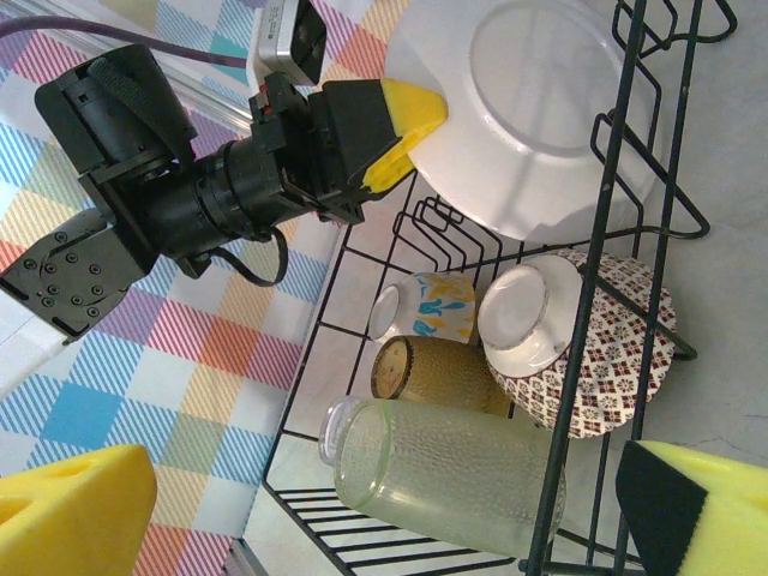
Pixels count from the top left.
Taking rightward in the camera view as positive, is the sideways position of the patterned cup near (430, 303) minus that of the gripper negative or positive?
positive
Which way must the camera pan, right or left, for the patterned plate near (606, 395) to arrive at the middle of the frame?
right
